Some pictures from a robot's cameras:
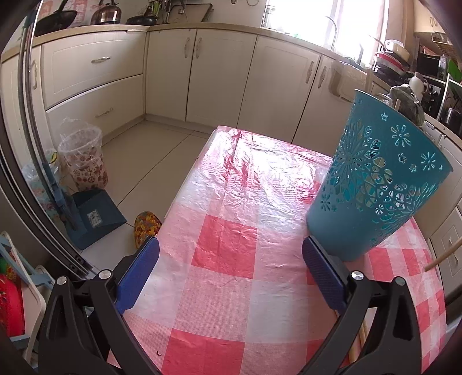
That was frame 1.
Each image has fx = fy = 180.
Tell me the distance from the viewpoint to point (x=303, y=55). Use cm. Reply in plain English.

Looking through the camera, point (x=303, y=55) is about 71.3 cm away.

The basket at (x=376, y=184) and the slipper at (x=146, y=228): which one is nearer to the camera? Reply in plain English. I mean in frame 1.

Comparing how far the basket at (x=376, y=184) and the slipper at (x=146, y=228) are from the camera, the nearer is the basket.

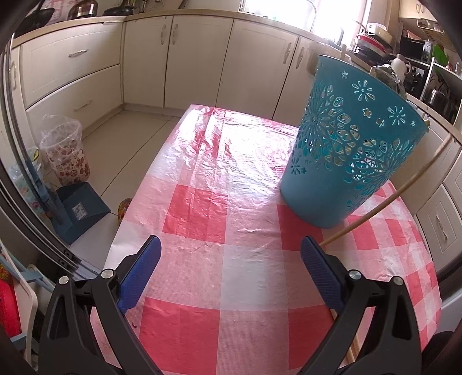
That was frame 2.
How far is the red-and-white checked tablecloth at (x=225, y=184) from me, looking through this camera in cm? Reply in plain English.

Relative to the camera, the red-and-white checked tablecloth at (x=225, y=184) sits at a depth of 19.4 cm.

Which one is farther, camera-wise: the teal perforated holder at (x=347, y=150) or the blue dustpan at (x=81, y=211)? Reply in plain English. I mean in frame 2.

Measured from the camera, the farther of the teal perforated holder at (x=347, y=150) and the blue dustpan at (x=81, y=211) is the blue dustpan.

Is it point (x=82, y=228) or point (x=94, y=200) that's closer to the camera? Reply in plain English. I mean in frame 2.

From the camera's viewpoint, the closer of point (x=82, y=228) and point (x=94, y=200) is point (x=82, y=228).

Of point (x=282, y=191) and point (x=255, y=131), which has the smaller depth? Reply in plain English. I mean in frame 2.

Between point (x=282, y=191) and point (x=255, y=131), the lens is nearest to point (x=282, y=191).

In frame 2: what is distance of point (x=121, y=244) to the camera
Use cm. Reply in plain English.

Point (x=121, y=244) sits 11.9 cm from the camera.

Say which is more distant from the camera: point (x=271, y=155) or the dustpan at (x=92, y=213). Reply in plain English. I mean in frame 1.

For point (x=271, y=155) versus the dustpan at (x=92, y=213), the deeper object is the dustpan at (x=92, y=213).

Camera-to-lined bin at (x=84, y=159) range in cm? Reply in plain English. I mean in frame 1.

From where the picture was taken, the lined bin at (x=84, y=159) is about 52.4 cm away.

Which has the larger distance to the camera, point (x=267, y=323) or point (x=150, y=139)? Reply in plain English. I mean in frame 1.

When point (x=267, y=323) and point (x=150, y=139) are compared by camera distance, the farther is point (x=150, y=139).

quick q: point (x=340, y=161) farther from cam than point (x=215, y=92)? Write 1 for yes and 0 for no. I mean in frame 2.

0

